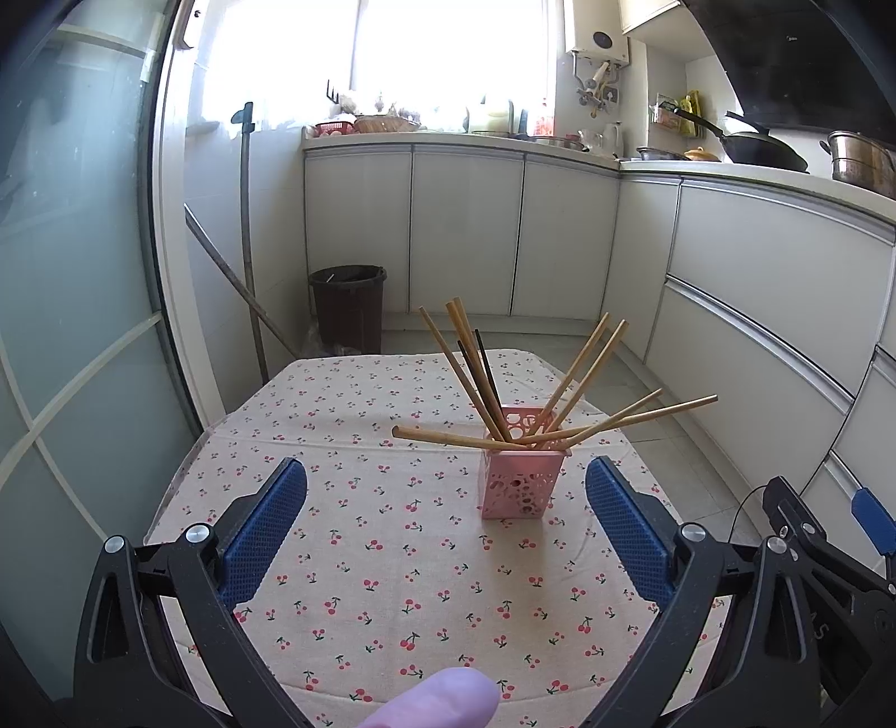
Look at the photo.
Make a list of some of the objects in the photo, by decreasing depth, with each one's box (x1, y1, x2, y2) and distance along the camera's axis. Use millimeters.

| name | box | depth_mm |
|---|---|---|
| wicker basket | [353, 115, 420, 133] | 1059 |
| red plastic basket | [315, 121, 356, 137] | 1052 |
| brown trash can | [309, 265, 387, 354] | 1004 |
| stainless steel pot | [636, 147, 689, 161] | 971 |
| wooden chopstick | [446, 300, 512, 442] | 334 |
| pink plastic holder | [478, 407, 571, 519] | 312 |

